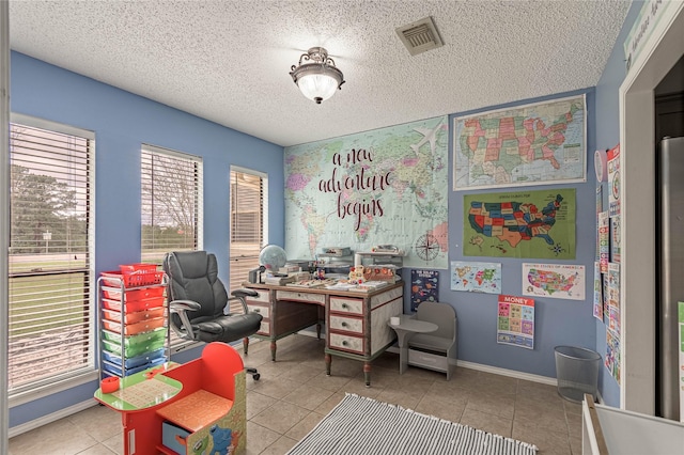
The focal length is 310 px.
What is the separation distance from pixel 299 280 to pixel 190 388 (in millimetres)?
1595

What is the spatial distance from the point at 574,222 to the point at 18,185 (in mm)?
4192

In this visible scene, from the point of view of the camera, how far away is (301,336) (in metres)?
3.94

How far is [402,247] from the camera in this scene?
345 centimetres

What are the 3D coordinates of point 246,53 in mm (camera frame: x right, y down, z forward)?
(-652, -1183, 2127)

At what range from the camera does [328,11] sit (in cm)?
173

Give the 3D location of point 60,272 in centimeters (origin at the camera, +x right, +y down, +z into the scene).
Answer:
(-207, 33, 229)

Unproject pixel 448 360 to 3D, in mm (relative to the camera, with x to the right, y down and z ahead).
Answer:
(946, 1184, 2777)

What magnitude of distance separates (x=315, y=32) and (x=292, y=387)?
2681mm

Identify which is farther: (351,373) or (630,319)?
(351,373)

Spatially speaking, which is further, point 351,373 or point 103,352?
point 351,373

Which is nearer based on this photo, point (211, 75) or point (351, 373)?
point (211, 75)

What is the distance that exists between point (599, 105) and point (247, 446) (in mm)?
3527

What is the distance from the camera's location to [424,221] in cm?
334

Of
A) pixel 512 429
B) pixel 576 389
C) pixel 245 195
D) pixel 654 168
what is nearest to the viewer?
pixel 654 168

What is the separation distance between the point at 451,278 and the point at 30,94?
3.69 meters

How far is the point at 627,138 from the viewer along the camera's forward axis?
5.28 feet

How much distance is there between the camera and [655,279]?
1.55 metres

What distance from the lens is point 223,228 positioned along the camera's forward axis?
3.50m

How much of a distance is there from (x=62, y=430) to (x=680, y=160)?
12.7 ft

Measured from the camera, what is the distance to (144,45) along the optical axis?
6.67 ft

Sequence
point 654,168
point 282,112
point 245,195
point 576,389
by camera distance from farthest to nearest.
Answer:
point 245,195 → point 282,112 → point 576,389 → point 654,168

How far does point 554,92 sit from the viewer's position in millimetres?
2689
